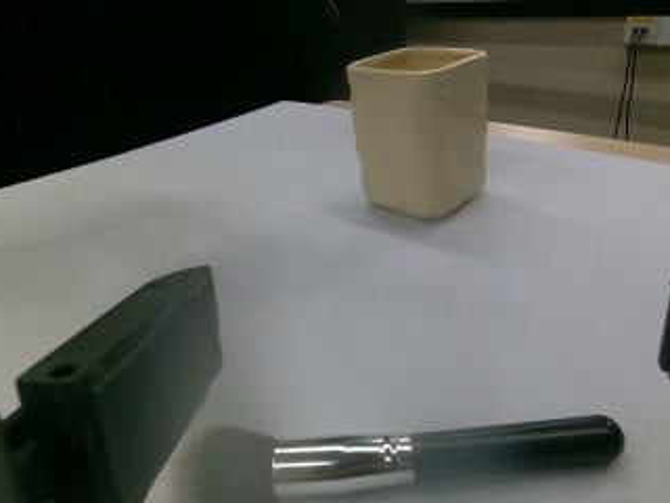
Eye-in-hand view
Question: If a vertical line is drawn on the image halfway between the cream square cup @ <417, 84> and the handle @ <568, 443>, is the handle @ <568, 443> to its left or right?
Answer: Right.

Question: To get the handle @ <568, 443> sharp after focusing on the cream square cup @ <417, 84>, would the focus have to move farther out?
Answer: No.

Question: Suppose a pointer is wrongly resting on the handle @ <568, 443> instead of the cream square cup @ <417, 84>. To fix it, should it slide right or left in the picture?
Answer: Left.

